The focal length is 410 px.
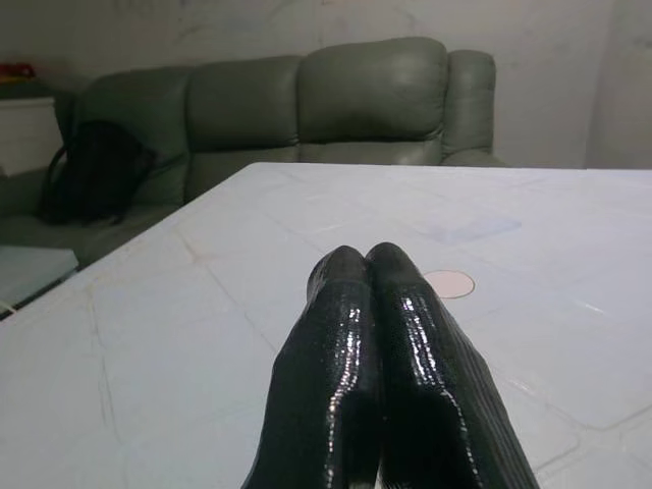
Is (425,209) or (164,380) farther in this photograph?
(425,209)

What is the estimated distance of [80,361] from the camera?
0.309 metres

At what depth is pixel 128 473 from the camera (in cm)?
22.1

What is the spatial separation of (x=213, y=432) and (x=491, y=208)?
0.421 meters

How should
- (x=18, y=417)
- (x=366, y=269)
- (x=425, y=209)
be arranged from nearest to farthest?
(x=366, y=269) < (x=18, y=417) < (x=425, y=209)

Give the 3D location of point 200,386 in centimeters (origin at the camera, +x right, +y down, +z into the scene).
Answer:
(-8.2, 9.6, 27.5)

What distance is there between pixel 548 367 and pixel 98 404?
0.290m

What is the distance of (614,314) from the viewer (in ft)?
1.004

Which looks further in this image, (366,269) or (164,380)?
(164,380)

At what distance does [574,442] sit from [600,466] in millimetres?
14

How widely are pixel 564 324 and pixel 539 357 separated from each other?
0.152 ft

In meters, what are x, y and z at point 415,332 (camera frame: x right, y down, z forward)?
(0.014, 0.014, 0.065)

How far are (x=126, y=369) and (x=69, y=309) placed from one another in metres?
0.127

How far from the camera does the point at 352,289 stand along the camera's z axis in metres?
0.072

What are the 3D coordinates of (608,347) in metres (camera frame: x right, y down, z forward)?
(0.188, 0.071, 0.274)

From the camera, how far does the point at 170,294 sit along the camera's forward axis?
0.387 meters

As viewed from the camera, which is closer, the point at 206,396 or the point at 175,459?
the point at 175,459

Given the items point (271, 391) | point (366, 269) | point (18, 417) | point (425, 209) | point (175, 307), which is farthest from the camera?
point (425, 209)

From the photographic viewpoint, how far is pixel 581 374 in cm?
25.6

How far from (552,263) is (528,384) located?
0.560ft

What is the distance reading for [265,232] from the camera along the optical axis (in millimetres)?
504

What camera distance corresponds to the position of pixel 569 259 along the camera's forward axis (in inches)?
15.18

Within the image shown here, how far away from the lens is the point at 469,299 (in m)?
0.339
